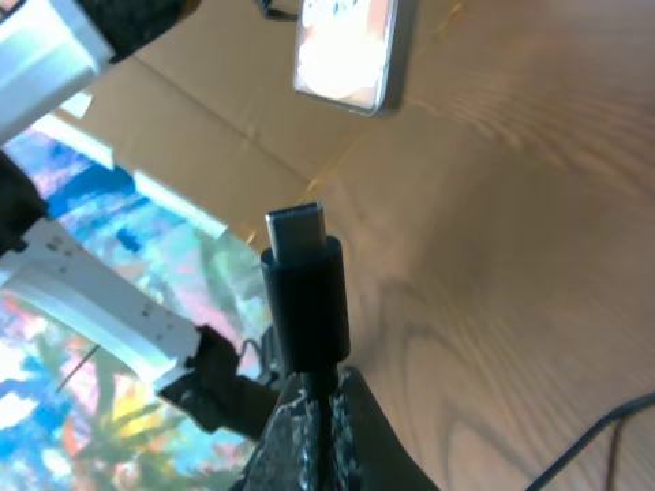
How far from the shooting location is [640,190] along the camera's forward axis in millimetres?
336

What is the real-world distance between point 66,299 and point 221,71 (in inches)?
25.23

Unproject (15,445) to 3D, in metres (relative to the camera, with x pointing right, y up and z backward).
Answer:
(-0.896, -0.575, -1.233)

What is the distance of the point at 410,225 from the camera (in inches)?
22.77

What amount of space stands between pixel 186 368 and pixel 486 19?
0.718m

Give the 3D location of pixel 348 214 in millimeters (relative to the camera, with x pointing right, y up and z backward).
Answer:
(36, 53, -763)

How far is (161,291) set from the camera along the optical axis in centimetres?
107.3

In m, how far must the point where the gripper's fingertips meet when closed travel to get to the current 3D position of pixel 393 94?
0.087

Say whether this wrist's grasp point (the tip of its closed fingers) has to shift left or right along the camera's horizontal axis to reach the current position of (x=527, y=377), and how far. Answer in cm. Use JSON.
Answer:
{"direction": "right", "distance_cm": 14.9}

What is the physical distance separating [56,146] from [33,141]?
0.044 m

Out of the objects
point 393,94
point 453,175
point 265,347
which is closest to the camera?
point 393,94

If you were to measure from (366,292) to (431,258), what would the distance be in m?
0.111

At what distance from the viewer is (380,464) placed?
0.198 feet

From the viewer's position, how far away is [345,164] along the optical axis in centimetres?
91.1

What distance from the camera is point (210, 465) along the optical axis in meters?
1.389

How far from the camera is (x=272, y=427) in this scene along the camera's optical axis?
0.229 feet

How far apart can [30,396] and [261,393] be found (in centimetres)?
103.6

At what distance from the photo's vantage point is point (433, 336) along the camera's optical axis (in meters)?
0.430

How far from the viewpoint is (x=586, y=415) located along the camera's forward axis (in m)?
0.280

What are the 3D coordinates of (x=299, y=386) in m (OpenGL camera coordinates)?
(-0.005, -0.027, -0.085)

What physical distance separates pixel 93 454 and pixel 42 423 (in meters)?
0.176

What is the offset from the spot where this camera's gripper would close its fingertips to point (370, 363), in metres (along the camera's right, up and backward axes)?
(0.050, -0.095, -0.391)

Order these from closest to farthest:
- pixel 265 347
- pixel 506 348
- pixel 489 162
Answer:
pixel 506 348
pixel 489 162
pixel 265 347

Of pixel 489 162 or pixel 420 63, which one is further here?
pixel 420 63

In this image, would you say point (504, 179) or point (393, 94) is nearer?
point (393, 94)

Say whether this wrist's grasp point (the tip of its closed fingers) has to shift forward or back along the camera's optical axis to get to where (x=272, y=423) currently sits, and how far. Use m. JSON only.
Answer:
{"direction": "back", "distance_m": 0.024}
